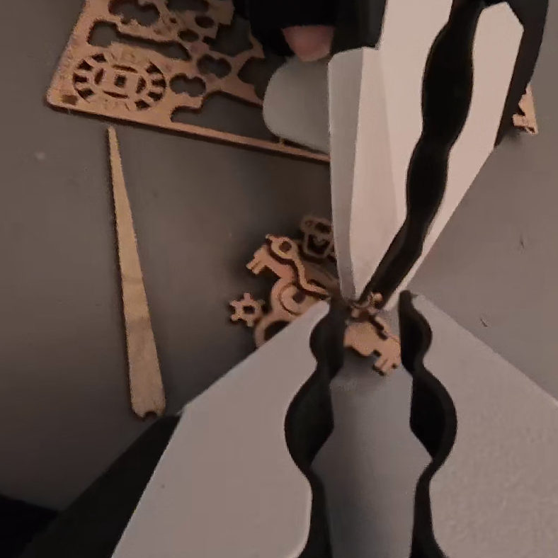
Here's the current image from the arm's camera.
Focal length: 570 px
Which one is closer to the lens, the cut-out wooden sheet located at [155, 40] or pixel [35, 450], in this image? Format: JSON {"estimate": "pixel [35, 450]"}
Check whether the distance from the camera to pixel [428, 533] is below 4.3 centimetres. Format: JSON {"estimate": false}
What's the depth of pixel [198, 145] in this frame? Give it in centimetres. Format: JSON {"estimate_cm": 21.9}
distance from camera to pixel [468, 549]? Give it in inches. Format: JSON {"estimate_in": 2.6}
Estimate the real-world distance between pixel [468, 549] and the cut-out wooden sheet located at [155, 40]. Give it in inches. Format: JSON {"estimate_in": 8.8}
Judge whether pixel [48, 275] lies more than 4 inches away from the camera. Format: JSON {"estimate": true}
